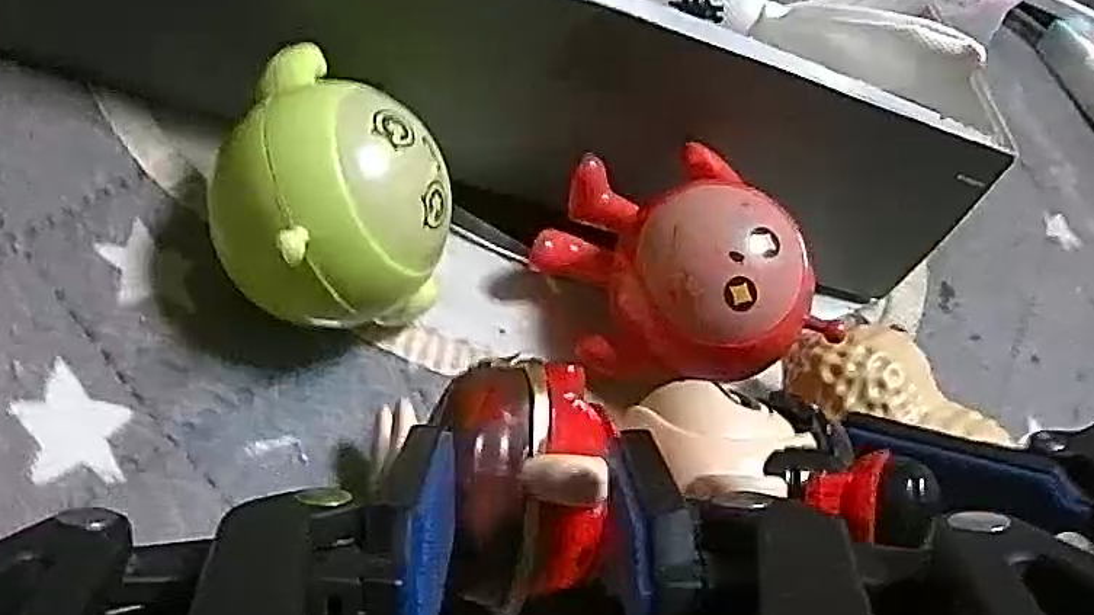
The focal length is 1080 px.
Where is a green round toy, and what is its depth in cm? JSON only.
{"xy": [333, 183], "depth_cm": 19.6}
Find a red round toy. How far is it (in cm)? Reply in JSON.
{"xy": [705, 269], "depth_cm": 23.9}
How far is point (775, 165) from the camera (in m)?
0.290
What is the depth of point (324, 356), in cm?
22.8
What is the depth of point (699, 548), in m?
0.111
